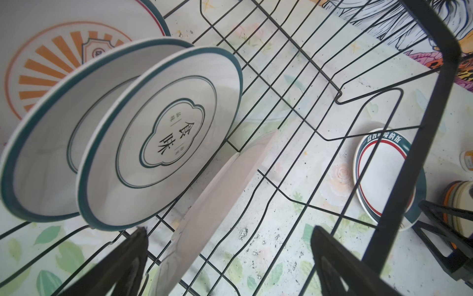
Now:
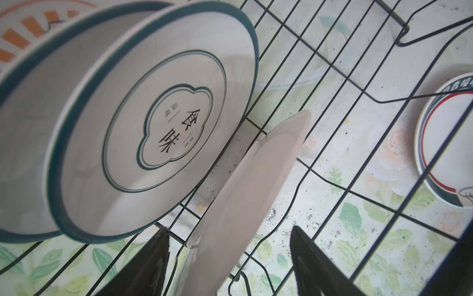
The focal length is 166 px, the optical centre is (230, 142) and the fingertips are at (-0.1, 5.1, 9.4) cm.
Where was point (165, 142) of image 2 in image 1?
[163, 144]
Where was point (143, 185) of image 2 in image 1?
[137, 182]
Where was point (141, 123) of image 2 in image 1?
[153, 121]
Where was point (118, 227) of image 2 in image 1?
[111, 218]
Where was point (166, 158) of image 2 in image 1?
[160, 161]
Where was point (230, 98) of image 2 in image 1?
[216, 120]
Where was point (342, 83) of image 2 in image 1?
[300, 123]
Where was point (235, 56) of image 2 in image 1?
[226, 88]
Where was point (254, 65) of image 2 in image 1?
[238, 97]
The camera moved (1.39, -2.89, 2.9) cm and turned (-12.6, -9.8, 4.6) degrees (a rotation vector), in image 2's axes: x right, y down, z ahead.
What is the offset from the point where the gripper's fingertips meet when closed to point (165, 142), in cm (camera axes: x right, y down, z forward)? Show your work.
Match in image 1: (163, 144)
Lens distortion: small
Without the rotation = (163, 144) rotated by (12.6, 9.8, -4.6) degrees = (192, 112)
Disparity in y = 112 - 142 = -30 px
Pixels from centre = 112 - 142 = -30 px
Depth = (focal length * move down - pixels from centre * move ahead) / disparity = (166 * (-2.89) - (-30) * 2.9) / (-30) = (-479.74 - (-87)) / (-30) = -392.74 / (-30) = 13.1 cm
Right of the camera = (x - centre x) * depth / focal length = (165 - 230) * 13.1 / 166 = -5.1 cm
Down from the camera = (y - centre y) * depth / focal length = (142 - 142) * 13.1 / 166 = 0.0 cm
From the fingertips = (right, down, depth) - fingertips = (-5.1, 0.0, 13.1) - (-0.1, 5.1, 9.4) = (-5.0, -5.1, 3.7) cm
Between the fingers? no
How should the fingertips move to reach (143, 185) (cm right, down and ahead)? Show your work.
Match in image 1: (137, 182)
Lens distortion: small
Without the rotation = (137, 182) rotated by (12.6, 9.8, -4.6) degrees = (175, 149)
Disparity in y = 149 - 185 = -36 px
Pixels from centre = 149 - 142 = 7 px
Depth = (focal length * move down - pixels from centre * move ahead) / disparity = (166 * (-2.89) - 7 * 2.9) / (-36) = (-479.74 - 20.3) / (-36) = -500.04 / (-36) = 13.9 cm
Right of the camera ≈ -7.3 cm
Down from the camera ≈ 3.4 cm
From the fingertips = (right, down, depth) - fingertips = (-7.3, 3.4, 13.9) - (-0.1, 5.1, 9.4) = (-7.2, -1.7, 4.5) cm
Between the fingers? no
